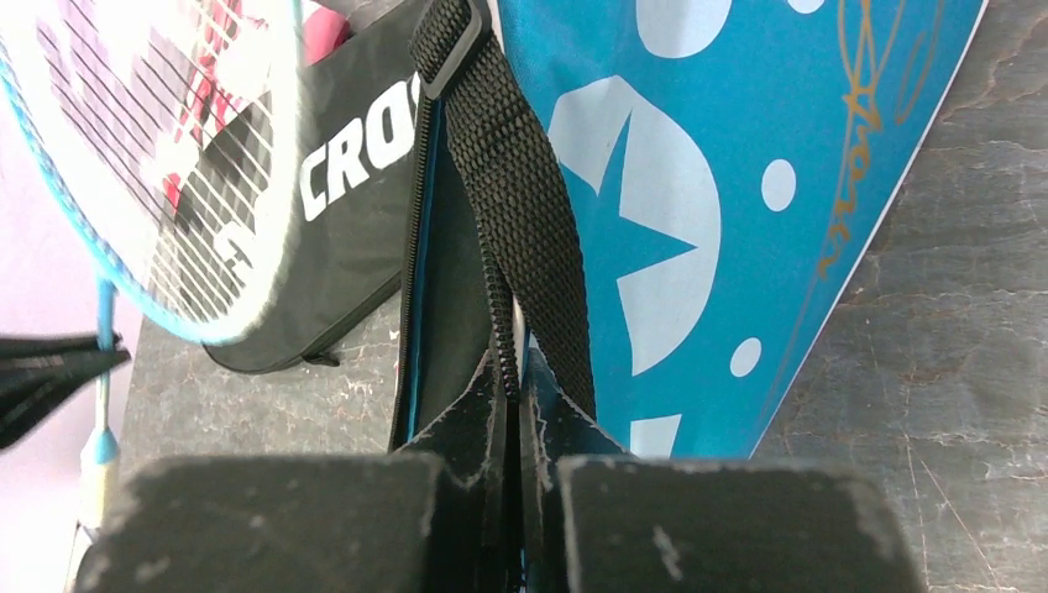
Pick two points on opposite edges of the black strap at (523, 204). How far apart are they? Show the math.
True size ≈ 2.0 cm
Edge pixels: (476, 218), (566, 192)
Size in pixels = √((566 − 476)² + (218 − 192)²) = 94 px
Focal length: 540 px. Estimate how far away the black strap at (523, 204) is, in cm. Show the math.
Depth = focal length × true size / size in pixels = 540 × 2.0 / 94 = 11.5 cm
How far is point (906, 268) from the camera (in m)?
0.23
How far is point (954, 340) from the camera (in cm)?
22.0
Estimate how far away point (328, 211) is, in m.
0.41
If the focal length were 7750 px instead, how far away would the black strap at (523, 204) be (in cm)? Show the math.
Depth = focal length × true size / size in pixels = 7750 × 2.0 / 94 = 164.9 cm
